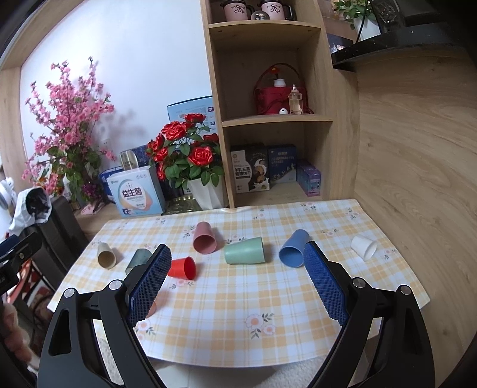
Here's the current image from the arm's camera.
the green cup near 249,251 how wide 0.063 m
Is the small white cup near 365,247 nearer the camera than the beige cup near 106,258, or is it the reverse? the small white cup
